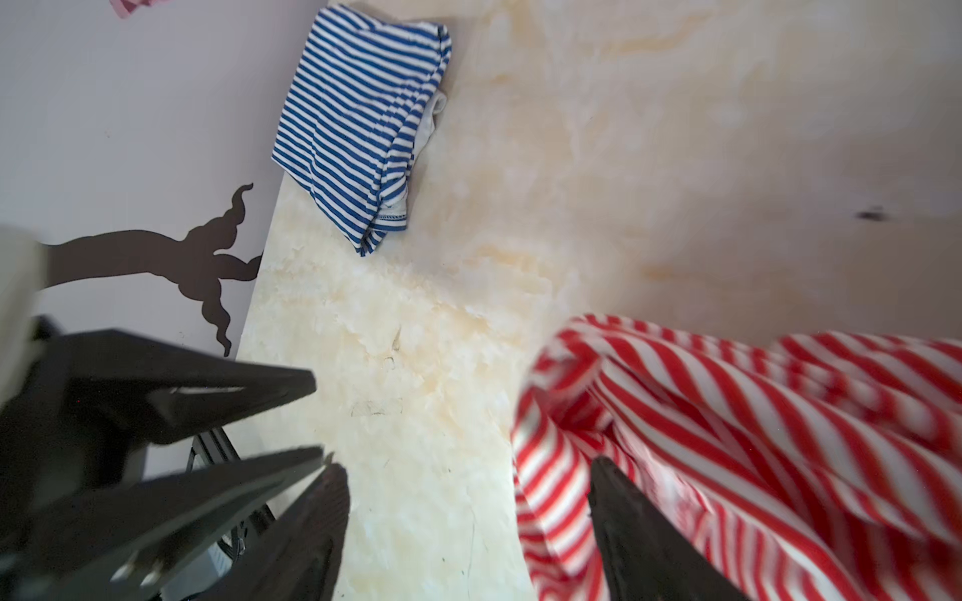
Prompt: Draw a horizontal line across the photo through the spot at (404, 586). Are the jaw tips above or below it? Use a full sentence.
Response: The jaw tips appear above the spot at (404, 586) in the photo.

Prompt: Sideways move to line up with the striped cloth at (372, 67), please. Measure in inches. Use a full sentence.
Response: Seen from the wrist camera, the striped cloth at (372, 67) is offset from the fingertips by 3.5in to the left.

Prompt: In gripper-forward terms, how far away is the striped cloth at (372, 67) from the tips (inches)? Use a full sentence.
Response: Measured along the approach axis, the fingertips are short of the striped cloth at (372, 67) by 12.5in.

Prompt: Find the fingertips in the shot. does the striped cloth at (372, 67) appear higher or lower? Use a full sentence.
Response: The striped cloth at (372, 67) is higher in the shot.

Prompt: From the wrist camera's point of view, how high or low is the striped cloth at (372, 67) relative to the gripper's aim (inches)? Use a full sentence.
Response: Aligning the fingers with the striped cloth at (372, 67), as seen in the wrist camera, takes a vertical move of 4.6in up.

